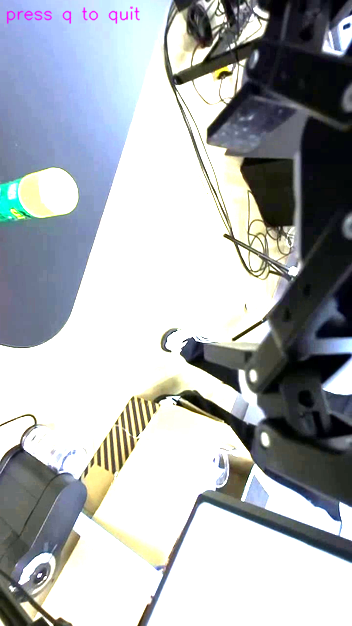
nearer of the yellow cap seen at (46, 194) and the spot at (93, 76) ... The yellow cap seen at (46, 194)
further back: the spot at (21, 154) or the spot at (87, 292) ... The spot at (87, 292)
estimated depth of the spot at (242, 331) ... 2.22 m
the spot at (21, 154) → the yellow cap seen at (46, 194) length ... 0.13 m
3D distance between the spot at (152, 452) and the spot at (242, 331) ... 1.16 m
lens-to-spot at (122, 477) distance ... 1.20 m
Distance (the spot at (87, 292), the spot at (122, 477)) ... 0.65 m
